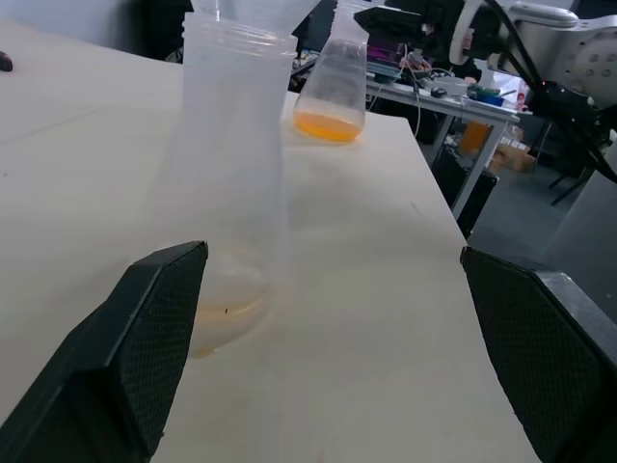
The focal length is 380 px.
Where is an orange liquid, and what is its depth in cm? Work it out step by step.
Location: (320, 125)
Opposite edges: (294, 120), (358, 134)
Size in the image = √((358 − 294)² + (134 − 120)²) = 66 px
Physical size ≈ 9.4 cm
Distance from the camera = focal length × physical size ÷ size in the image = 380 × 9.4 ÷ 66 = 54.1 cm
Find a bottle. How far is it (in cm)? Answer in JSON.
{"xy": [331, 105], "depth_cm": 51.3}
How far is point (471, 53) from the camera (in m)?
0.351
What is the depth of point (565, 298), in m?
0.067
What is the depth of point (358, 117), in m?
0.529
